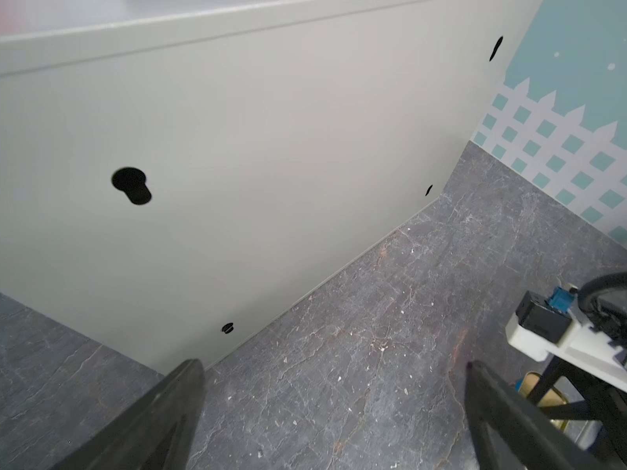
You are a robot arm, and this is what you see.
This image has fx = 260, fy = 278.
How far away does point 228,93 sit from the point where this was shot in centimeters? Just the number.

14.4

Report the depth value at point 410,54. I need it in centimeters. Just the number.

20.8

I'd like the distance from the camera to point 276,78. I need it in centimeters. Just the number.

15.4

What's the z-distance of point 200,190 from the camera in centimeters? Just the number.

17.3

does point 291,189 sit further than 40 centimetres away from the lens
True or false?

false

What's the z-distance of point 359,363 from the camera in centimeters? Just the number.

36.4

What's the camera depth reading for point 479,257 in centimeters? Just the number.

46.2

